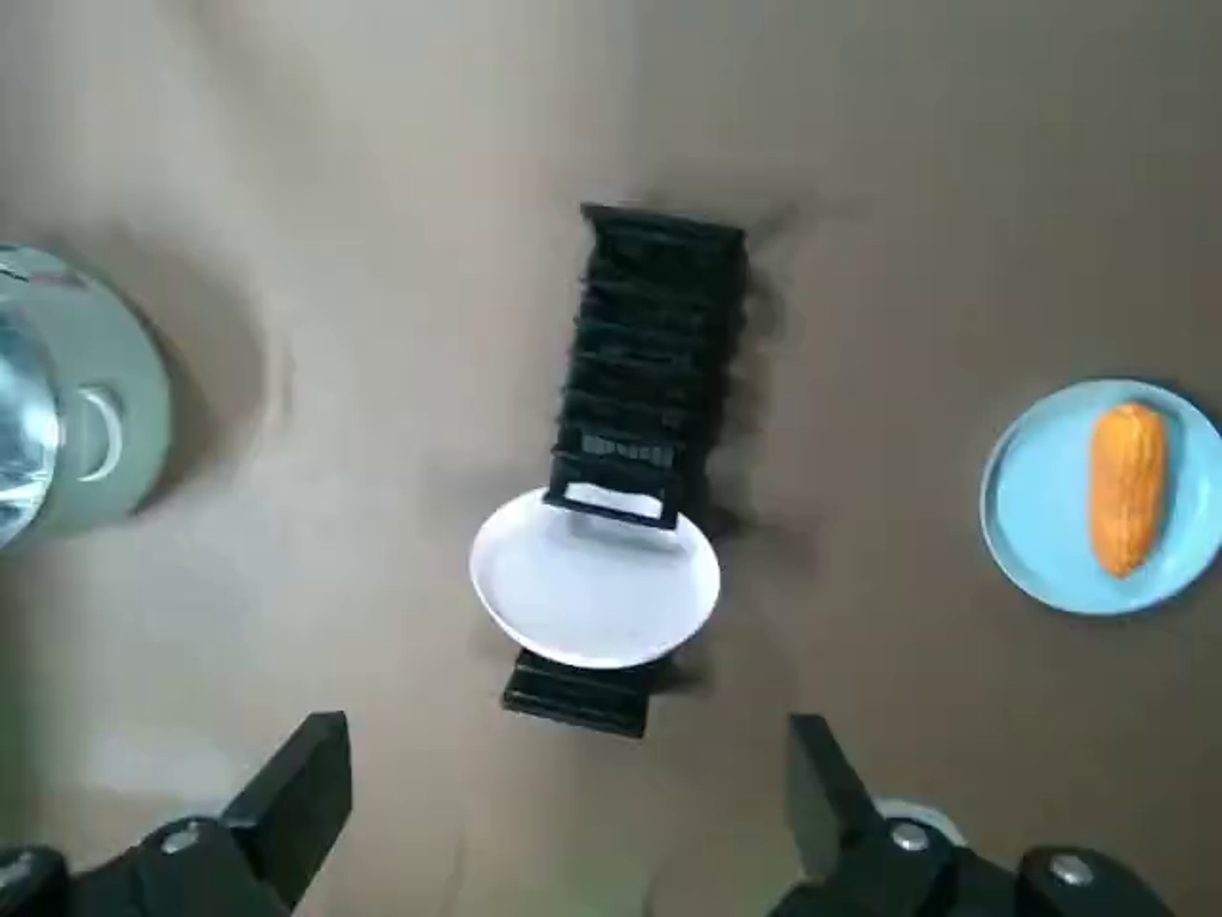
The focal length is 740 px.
Prompt: Would a gripper entering from the left border of the photo reach the blue plate at pixel <1037, 472> sooner than one entering from the right border?
Response: No

Prompt: Which side of the image, right or left, is nearer to the corn at pixel <1131, 434>?
Response: Right

Prompt: Which way should the pot at pixel <83, 373> slide to reach the nearer side edge of the photo, left or right?
Response: Left

